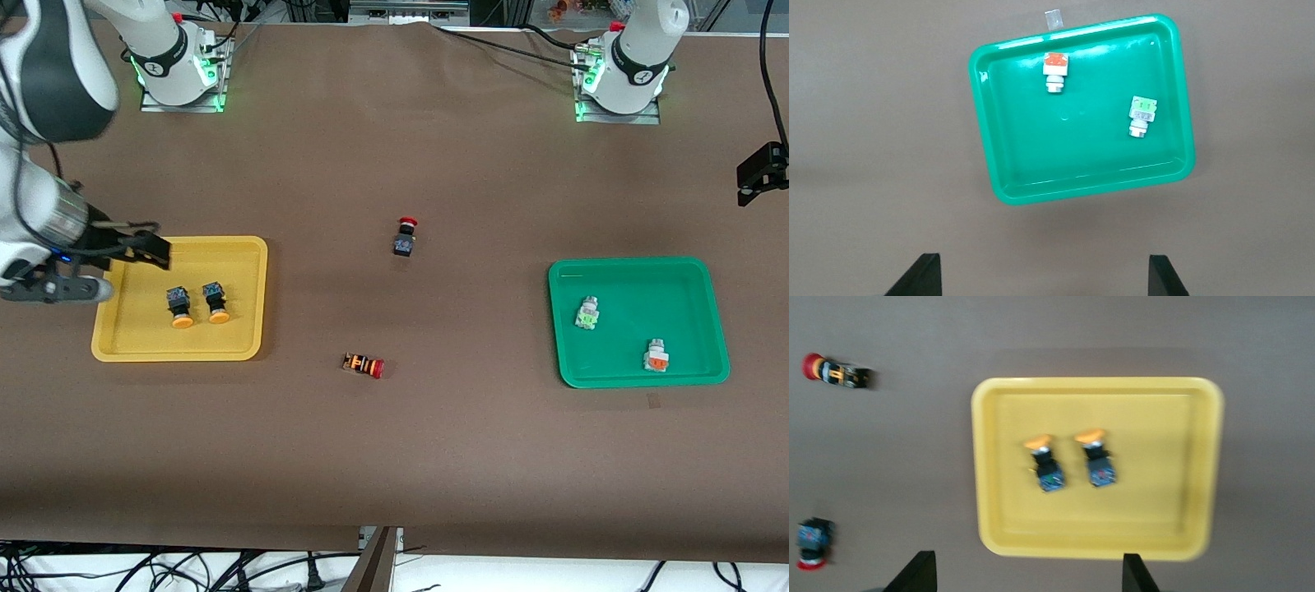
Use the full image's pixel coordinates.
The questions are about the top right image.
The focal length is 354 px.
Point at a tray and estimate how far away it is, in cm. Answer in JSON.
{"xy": [1084, 153], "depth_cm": 59.3}
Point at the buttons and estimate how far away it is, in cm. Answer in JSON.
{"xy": [1058, 71], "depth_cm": 54.5}
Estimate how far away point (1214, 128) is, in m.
0.58
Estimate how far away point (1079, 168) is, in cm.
59.7
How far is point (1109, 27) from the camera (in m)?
0.54
